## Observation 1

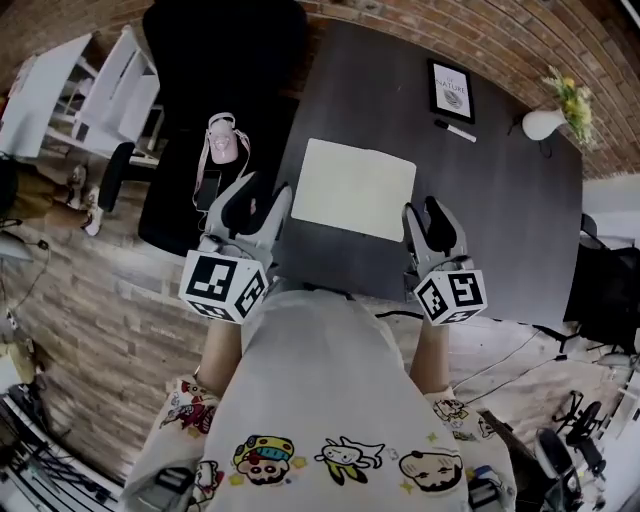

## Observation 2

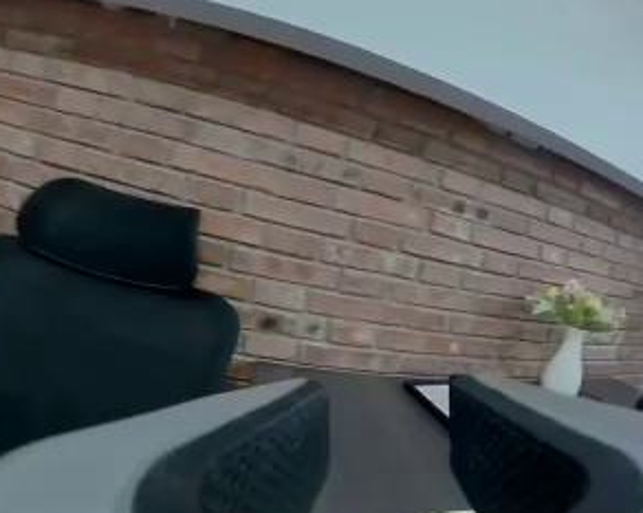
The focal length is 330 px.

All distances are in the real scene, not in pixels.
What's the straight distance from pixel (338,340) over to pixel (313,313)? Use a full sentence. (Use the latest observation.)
The distance from pixel (338,340) to pixel (313,313) is 8.6 cm.
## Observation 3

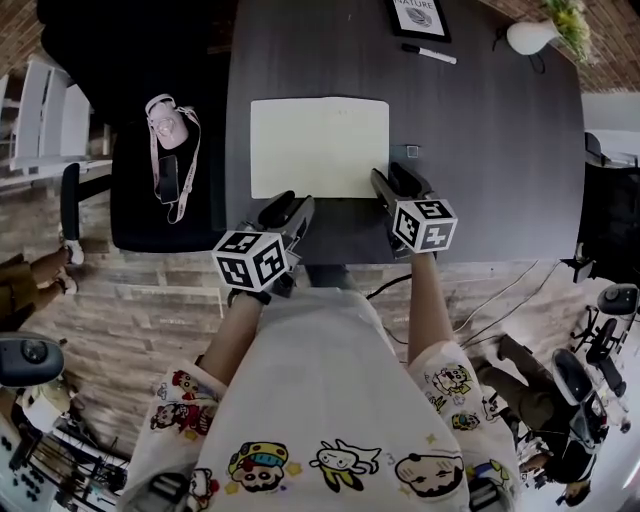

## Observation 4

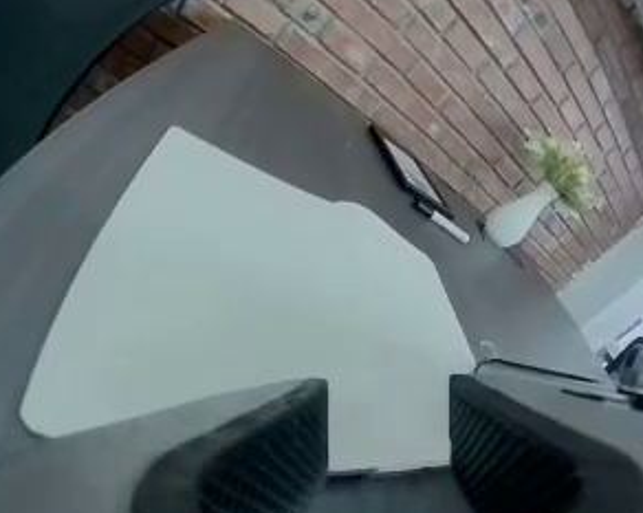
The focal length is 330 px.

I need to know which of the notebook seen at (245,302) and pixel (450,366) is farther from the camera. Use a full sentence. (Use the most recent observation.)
Given the notebook seen at (245,302) and pixel (450,366), the farther one from the lens is pixel (450,366).
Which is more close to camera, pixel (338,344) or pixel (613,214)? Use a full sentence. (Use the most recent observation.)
Between pixel (338,344) and pixel (613,214), the one more in the foreground is pixel (338,344).
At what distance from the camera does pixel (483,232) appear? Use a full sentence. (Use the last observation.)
The image puts pixel (483,232) at a depth of 74.8 cm.
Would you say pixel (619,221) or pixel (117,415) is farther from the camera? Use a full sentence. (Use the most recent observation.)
Of pixel (619,221) and pixel (117,415), the camera is farther from pixel (619,221).
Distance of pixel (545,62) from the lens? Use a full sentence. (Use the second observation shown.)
From the lens, pixel (545,62) is about 59.8 cm away.
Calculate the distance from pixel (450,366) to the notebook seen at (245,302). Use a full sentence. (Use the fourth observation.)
The notebook seen at (245,302) lies at a distance from pixel (450,366) of about 17.3 cm.
